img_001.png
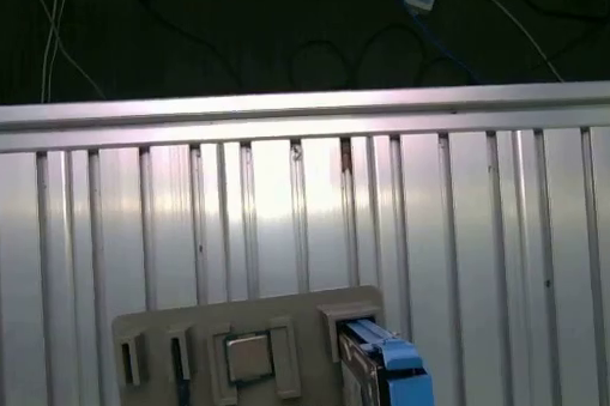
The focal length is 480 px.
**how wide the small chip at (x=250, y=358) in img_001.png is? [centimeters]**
Around 3.2 cm

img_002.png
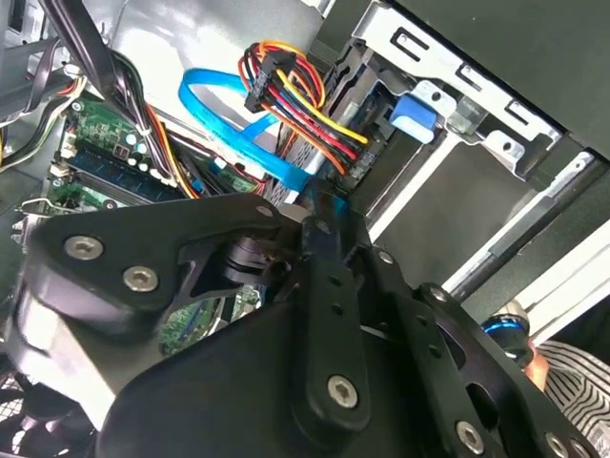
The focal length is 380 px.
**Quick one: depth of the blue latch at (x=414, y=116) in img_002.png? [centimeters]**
Around 13.8 cm

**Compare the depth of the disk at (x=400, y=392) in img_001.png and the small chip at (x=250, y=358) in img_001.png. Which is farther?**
The small chip

